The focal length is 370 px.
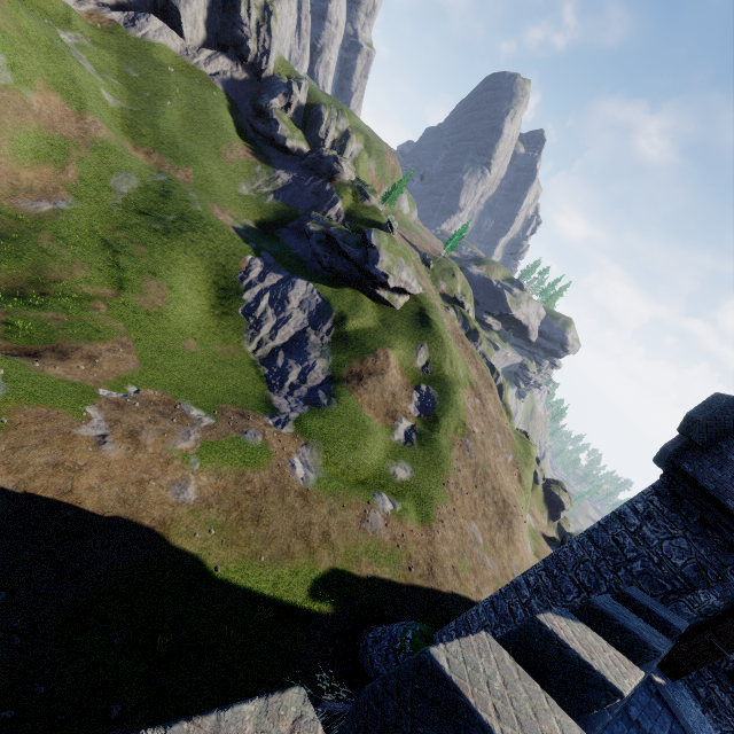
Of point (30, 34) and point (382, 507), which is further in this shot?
point (30, 34)

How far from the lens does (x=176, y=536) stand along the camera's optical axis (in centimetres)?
1630

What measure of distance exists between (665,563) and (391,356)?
3291 cm

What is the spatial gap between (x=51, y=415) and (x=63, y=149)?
1341 inches

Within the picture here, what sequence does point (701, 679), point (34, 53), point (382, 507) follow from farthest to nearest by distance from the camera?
1. point (34, 53)
2. point (382, 507)
3. point (701, 679)

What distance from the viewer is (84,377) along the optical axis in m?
21.5

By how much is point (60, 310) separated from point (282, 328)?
759 inches

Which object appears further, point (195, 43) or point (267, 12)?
point (267, 12)

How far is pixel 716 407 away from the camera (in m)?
11.9

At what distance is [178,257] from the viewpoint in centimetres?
3853

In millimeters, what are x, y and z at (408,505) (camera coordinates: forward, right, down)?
(28422, 3242, 10703)

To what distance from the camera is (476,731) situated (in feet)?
11.1

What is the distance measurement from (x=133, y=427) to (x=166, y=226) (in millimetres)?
28576

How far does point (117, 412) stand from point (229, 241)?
28606 mm

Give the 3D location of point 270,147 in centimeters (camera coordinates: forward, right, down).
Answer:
(6275, -1657, -3755)

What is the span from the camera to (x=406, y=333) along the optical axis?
47.0 metres

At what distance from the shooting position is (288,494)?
2228 cm

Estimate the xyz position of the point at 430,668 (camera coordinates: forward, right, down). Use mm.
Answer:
(3861, 670, 3167)

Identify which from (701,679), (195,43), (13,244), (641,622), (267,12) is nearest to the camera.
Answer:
(641,622)

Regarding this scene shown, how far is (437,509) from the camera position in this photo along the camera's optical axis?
29938 mm

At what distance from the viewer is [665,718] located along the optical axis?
9430 mm

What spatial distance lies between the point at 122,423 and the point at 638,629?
71.8 ft

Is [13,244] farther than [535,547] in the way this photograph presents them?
No
